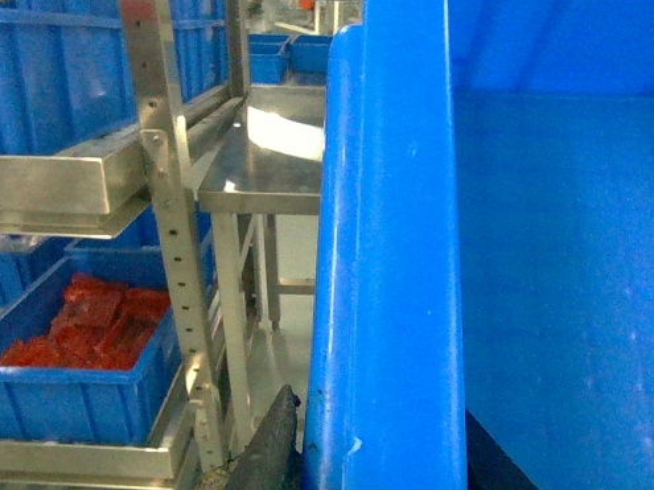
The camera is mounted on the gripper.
Distance (the shelf at (x=31, y=186), pixel (x=213, y=350)) (meters) ... 0.544
the shelf at (x=31, y=186)/pixel (x=510, y=218) farther from lens ... shelf at (x=31, y=186)
distance from pixel (x=591, y=412) to pixel (x=75, y=392) (meters) ... 0.909
pixel (x=213, y=350) distance from viewpoint (meters) ... 1.096
estimated depth of pixel (x=377, y=264) (meters) ... 0.077
pixel (x=93, y=270) observed depth (meters) ... 1.352
nearer the camera, pixel (x=75, y=392) or pixel (x=196, y=19) ... pixel (x=75, y=392)
spatial distance pixel (x=93, y=270) to pixel (x=510, y=218) (meters) ... 1.290
